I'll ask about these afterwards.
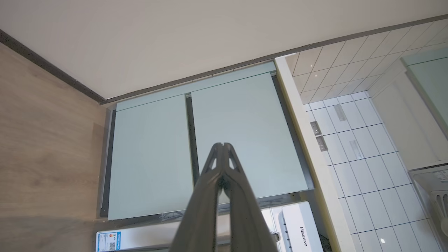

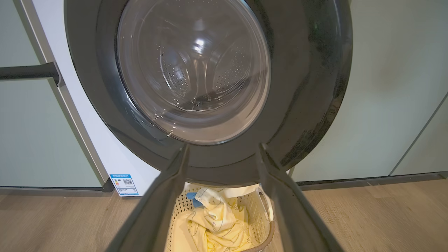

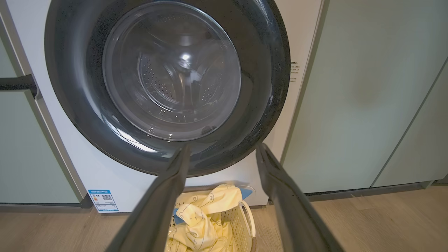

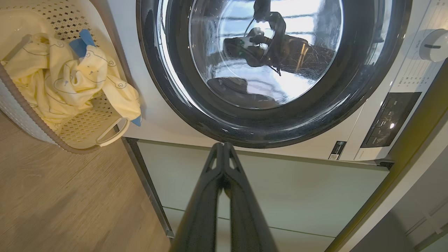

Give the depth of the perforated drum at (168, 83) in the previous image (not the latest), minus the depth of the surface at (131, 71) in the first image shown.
-14.5 in
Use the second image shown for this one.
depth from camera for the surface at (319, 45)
about 7.8 in
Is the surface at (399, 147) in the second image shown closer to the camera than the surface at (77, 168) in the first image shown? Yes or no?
yes
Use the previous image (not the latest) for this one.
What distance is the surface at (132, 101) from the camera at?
about 16.1 in
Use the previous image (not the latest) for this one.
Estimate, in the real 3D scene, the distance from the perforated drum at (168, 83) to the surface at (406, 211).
about 39.1 in
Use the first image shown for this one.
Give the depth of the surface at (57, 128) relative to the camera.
about 26.2 in
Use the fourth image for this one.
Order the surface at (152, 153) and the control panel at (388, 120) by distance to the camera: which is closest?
the control panel at (388, 120)
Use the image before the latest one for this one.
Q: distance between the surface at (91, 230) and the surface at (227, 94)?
about 25.4 in
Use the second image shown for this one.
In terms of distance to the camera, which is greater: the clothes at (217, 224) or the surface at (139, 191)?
the surface at (139, 191)
